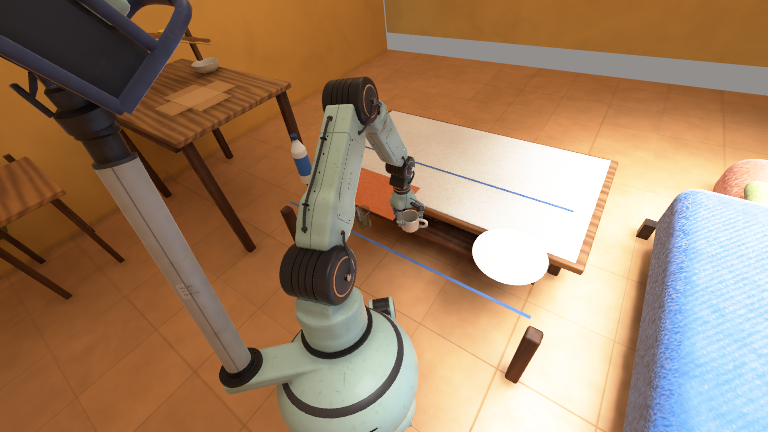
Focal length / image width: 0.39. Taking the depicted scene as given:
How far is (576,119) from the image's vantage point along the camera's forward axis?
8.248 ft

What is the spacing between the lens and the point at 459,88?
3126mm

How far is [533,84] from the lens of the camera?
9.926 ft

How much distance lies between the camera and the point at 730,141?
6.987ft

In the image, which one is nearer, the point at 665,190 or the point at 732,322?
the point at 732,322

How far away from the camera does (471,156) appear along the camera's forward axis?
1598mm

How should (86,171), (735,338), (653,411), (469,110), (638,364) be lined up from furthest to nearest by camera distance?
(469,110), (86,171), (638,364), (735,338), (653,411)

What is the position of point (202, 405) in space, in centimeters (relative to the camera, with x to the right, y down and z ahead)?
(-74.4, 77.6, 128.5)

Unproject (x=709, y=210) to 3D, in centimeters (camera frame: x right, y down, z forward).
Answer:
(127.4, -2.2, 122.8)

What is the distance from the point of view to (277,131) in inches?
113.20

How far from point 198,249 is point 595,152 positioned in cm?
270.4

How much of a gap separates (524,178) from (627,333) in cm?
77.5

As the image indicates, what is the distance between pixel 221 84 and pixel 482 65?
111.39 inches

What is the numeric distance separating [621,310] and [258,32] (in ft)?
10.371

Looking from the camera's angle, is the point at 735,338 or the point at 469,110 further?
the point at 469,110

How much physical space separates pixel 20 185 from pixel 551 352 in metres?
2.421

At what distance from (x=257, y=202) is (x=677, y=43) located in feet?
13.535

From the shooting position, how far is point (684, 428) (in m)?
0.768

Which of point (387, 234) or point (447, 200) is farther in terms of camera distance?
point (387, 234)

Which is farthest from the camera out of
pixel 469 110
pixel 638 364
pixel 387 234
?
pixel 469 110

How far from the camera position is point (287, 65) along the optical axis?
2.998 metres

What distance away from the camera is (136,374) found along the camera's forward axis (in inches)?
55.29

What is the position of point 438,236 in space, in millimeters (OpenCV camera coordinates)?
(256, 96, 1476)
